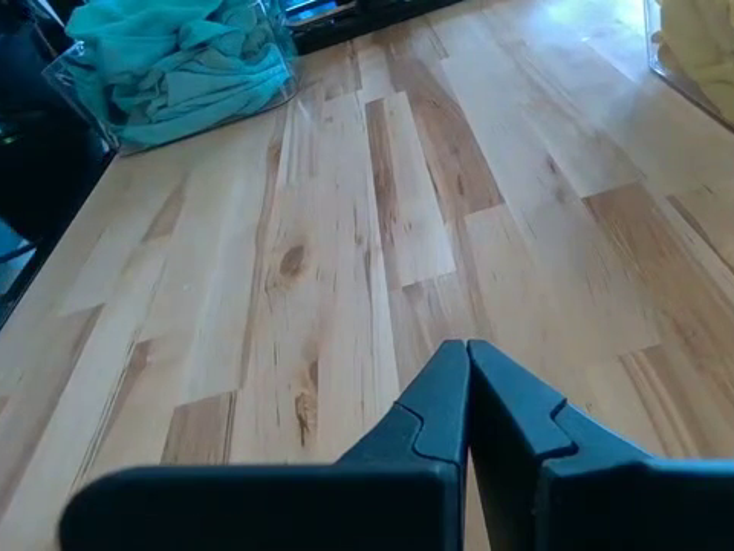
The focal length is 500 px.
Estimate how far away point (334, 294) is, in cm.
31.5
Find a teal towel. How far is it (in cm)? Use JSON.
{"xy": [181, 68], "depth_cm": 51.7}
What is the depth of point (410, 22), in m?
0.656
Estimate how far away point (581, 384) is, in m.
0.226
